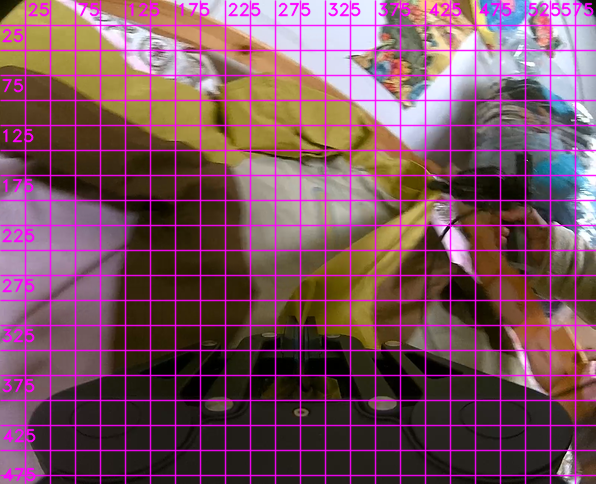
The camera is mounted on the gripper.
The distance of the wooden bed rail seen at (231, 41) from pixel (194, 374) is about 22 in.
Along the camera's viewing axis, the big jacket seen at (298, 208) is 15 in out.
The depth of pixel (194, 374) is 3 in.
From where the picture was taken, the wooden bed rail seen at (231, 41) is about 16 in away.
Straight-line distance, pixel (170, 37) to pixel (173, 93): 8 in.
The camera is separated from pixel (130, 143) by 8 in.
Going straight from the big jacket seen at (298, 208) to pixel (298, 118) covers 7 in.
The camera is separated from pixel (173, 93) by 12 in.
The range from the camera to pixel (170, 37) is 14 in.
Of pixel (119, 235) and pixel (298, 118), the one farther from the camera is pixel (298, 118).
